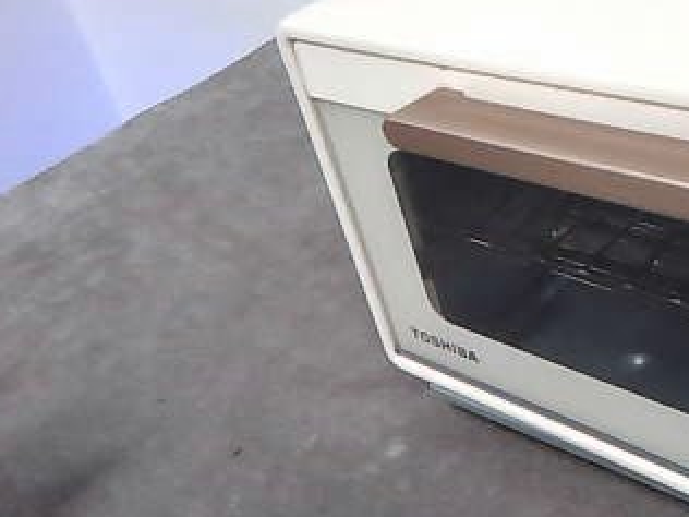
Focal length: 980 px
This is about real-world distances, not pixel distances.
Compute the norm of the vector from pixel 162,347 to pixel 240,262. Taking depth into account, pixel 162,347 and pixel 240,262 are 85 mm apart.
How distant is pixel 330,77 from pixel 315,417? Straight-line distance, pixel 315,417 to pixel 330,77: 193 mm.
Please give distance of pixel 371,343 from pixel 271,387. Pixel 271,387 lies at a distance from pixel 371,343 of about 59 mm.
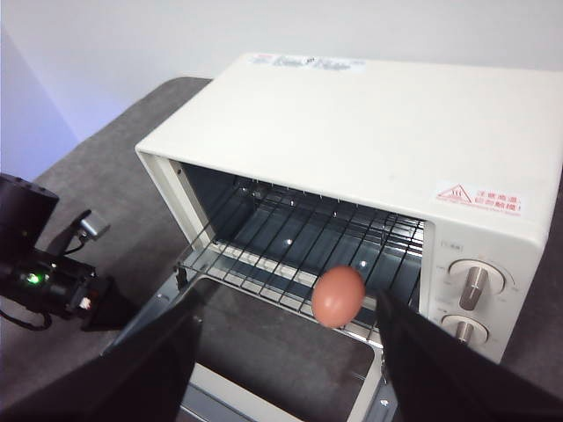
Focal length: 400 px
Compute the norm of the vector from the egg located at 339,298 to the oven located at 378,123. Taking depth into account, the egg located at 339,298 and the oven located at 378,123 are 155 mm apart.
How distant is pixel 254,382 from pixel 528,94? Straight-line distance, pixel 528,94 to pixel 254,382: 371 mm.
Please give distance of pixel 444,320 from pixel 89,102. Pixel 89,102 lies at a distance from pixel 444,320 of about 1252 mm.
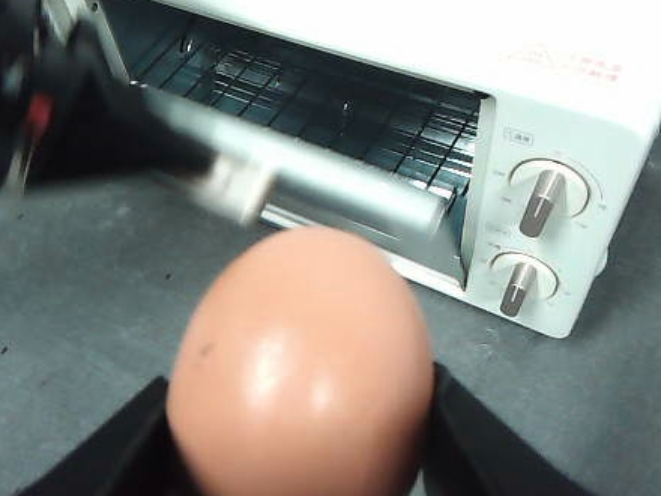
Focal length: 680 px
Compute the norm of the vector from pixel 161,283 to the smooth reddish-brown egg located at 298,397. Taking depth into account, pixel 161,283 and the smooth reddish-brown egg located at 298,397 are 414 mm apart.
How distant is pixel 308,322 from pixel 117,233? Straight-line distance, pixel 117,233 to pixel 308,322: 452 mm.
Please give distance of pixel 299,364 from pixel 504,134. Pixel 504,134 lies at a distance from pixel 299,364 of about 243 mm.
